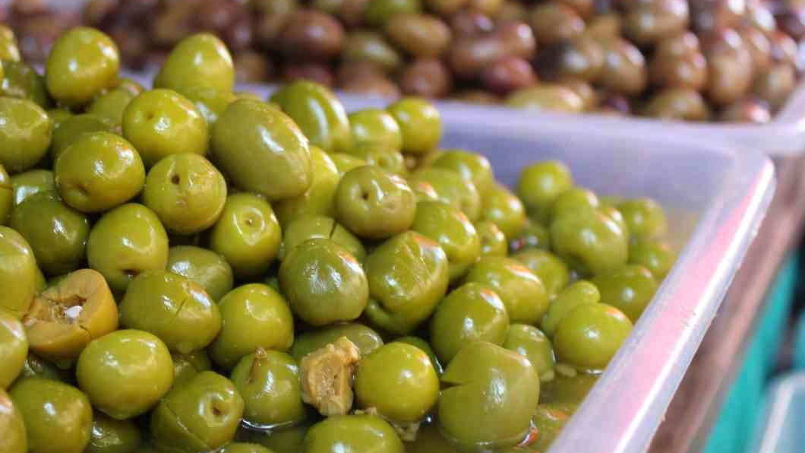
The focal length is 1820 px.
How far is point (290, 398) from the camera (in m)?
0.343
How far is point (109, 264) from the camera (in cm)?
34.3
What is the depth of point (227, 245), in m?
0.359
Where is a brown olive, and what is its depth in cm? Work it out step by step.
Position in the image: (491, 49)
Opposite edges: (451, 64), (532, 33)
Size in the image = √((532 - 451)² + (64 - 33)²) = 87 px
Actual size ≈ 2.6 cm
Depth = focal length · actual size / size in the image = 1820 · 2.6 / 87 = 54.4 cm
